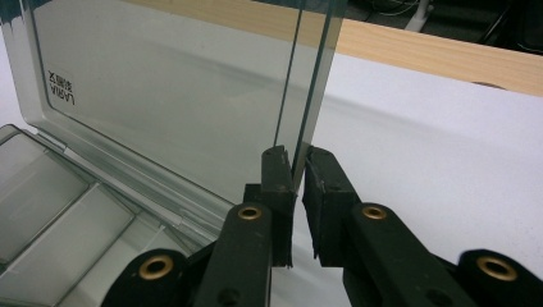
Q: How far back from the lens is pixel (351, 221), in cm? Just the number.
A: 7.0
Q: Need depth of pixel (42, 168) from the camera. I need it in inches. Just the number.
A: 6.5
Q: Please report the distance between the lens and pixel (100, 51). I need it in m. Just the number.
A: 0.145
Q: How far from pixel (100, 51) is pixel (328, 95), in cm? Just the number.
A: 15.9
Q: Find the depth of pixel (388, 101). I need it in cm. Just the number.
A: 21.5
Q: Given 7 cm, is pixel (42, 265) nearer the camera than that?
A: No
